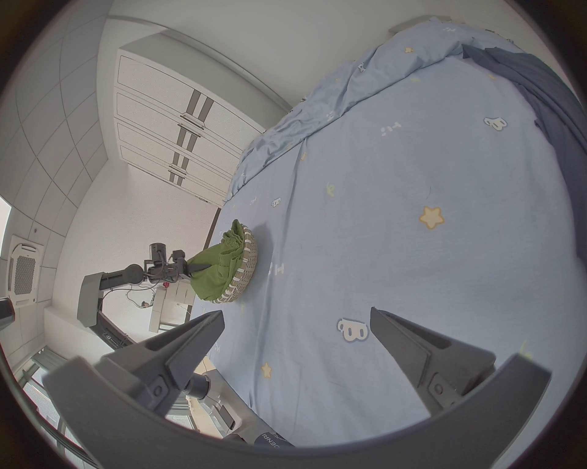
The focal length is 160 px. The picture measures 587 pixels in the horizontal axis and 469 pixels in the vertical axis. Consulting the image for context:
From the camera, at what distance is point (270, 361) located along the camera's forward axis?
0.287 metres

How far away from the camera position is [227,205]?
1124 millimetres

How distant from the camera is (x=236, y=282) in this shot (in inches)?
15.39

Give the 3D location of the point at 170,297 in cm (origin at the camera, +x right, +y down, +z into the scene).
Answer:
(-229.0, 116.8, 239.4)

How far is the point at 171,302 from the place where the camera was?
2432 millimetres

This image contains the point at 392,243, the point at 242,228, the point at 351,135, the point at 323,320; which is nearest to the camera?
the point at 392,243

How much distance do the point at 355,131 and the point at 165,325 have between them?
3717mm

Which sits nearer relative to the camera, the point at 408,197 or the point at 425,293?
the point at 425,293

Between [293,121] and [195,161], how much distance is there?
1.412 metres

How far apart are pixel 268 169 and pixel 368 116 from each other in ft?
1.691

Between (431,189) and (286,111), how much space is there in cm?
168.9

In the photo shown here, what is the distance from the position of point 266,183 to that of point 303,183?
0.282m

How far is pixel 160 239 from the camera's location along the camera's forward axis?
2.144 meters

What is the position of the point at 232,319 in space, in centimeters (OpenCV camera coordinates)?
(-20.0, 27.9, 46.6)

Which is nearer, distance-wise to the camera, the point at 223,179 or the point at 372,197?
the point at 372,197

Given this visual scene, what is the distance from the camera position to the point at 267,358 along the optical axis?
0.296 metres

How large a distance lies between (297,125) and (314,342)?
72.8 centimetres

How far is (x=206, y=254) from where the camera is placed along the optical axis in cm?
49.7

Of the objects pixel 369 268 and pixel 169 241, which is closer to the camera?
pixel 369 268

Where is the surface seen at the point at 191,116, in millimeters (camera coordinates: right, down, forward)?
(-843, -985, 985)

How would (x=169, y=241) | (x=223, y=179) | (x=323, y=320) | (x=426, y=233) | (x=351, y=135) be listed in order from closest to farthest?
(x=426, y=233)
(x=323, y=320)
(x=351, y=135)
(x=223, y=179)
(x=169, y=241)

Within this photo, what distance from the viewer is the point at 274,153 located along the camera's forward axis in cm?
71.7

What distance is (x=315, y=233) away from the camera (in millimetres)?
344
